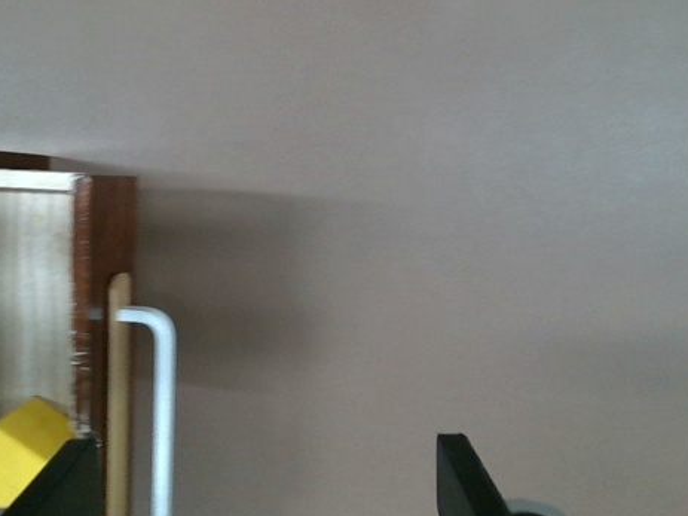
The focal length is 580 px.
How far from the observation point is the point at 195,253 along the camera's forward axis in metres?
0.479

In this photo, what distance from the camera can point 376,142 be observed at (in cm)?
46.2

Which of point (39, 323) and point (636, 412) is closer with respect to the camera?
point (39, 323)

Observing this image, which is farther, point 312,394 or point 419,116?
point 312,394

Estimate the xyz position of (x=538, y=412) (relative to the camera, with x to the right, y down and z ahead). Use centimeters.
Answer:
(15.9, 12.7, 48.7)

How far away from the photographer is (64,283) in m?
0.363

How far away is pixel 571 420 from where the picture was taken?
48.7 cm

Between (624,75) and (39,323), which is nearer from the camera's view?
(39,323)

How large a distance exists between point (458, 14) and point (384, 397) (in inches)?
12.40

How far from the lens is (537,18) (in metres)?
0.445

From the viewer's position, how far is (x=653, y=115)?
0.452 meters

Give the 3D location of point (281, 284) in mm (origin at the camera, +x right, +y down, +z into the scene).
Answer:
(-53, 22, 480)

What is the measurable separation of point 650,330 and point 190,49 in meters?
0.433

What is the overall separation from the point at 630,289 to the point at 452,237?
5.75 inches

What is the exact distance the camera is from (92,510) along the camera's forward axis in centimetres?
14.4

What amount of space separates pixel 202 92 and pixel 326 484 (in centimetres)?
34.7

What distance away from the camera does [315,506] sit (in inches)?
19.90

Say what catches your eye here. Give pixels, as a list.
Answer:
- handle [158, 436]
